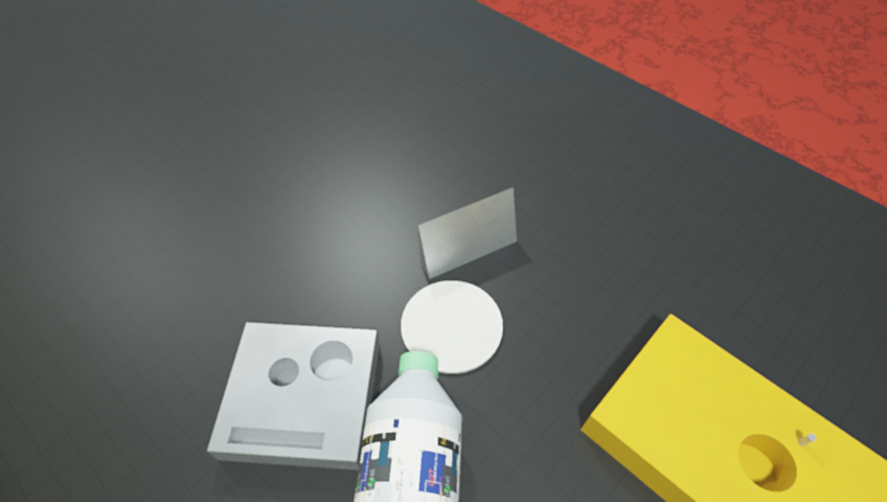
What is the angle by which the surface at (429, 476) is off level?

26 degrees.

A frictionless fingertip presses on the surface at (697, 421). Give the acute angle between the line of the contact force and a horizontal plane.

90 degrees.

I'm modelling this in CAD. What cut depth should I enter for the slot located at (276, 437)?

0.9 cm.

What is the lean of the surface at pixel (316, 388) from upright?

90 degrees.

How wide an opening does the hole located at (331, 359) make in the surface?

3.4 cm.

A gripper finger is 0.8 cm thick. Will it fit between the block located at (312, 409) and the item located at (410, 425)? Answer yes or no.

No.

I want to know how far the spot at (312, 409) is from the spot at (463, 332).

14.0 cm.

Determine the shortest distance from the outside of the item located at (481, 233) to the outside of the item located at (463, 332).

0.9 cm.

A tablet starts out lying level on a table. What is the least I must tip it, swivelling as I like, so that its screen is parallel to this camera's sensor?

35 degrees.

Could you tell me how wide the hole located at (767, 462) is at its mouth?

3.9 cm.

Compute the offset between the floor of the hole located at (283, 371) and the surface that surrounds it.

2.2 cm.

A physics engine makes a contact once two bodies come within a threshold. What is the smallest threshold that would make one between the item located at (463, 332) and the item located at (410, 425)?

1.8 cm.

